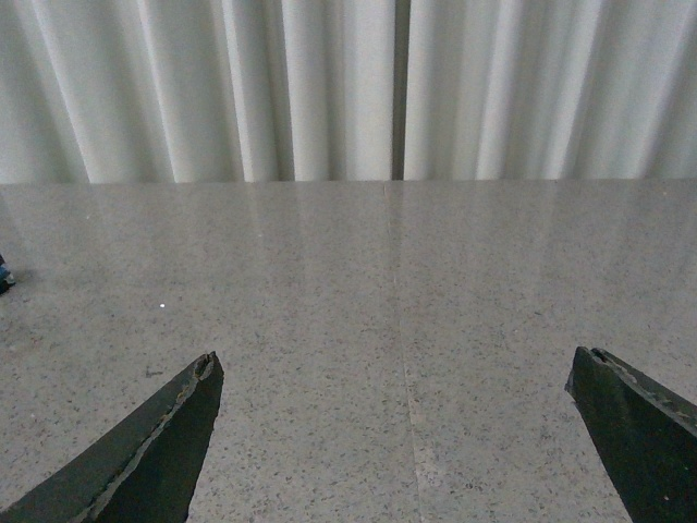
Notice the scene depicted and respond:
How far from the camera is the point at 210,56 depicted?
0.66m

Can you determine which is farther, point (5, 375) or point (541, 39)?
point (541, 39)

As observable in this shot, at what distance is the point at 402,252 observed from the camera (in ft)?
1.59

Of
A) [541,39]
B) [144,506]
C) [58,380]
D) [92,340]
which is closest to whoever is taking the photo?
[144,506]

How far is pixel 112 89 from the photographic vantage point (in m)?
0.67

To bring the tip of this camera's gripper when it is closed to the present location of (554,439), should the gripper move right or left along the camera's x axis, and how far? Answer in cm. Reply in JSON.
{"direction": "right", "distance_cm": 12.1}

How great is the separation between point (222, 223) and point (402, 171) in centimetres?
31.3

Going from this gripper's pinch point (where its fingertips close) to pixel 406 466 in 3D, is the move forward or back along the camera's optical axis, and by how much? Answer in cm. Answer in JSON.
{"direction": "forward", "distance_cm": 15.4}

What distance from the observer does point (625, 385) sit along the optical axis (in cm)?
8.2

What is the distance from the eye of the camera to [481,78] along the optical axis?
0.64 m

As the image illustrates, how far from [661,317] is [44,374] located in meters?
0.51

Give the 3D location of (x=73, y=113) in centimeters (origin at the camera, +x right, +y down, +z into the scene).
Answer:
(-42.3, -23.5, 66.0)

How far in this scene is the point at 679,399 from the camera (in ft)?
0.26

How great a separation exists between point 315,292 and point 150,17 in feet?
1.57

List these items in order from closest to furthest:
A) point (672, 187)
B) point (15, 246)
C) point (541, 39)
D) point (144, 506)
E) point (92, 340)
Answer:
point (144, 506)
point (92, 340)
point (15, 246)
point (541, 39)
point (672, 187)

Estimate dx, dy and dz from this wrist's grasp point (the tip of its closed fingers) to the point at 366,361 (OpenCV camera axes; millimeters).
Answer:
(6, 50, 232)

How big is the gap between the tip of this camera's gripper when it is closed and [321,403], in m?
0.21

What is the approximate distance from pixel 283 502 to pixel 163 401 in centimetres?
18.9

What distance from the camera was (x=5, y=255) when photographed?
0.48m

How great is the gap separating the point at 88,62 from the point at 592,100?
30.01 inches

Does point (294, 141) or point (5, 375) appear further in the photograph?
point (294, 141)

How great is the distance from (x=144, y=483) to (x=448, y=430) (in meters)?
0.24

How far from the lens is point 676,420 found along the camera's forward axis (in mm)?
72

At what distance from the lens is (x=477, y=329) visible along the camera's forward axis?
36.4 centimetres

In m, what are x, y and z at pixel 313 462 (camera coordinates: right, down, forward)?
(-0.021, 0.117, 0.258)

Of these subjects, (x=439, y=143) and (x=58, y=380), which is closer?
(x=58, y=380)

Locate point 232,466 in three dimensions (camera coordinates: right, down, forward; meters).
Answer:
(-0.069, 0.119, 0.256)
